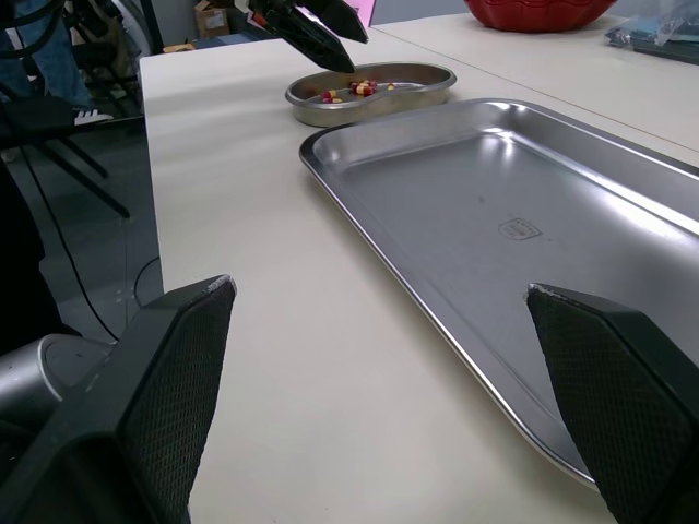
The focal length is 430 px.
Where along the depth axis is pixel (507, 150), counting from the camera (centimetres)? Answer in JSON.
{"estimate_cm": 34.5}
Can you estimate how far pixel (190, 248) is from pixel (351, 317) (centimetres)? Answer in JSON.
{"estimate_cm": 11.9}
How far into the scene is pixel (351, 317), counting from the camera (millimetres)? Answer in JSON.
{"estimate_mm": 209}
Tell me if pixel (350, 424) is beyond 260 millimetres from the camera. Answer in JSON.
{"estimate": false}
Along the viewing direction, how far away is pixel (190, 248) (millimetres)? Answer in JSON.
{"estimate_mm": 264}
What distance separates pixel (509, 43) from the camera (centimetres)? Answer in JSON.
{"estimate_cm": 65.5}
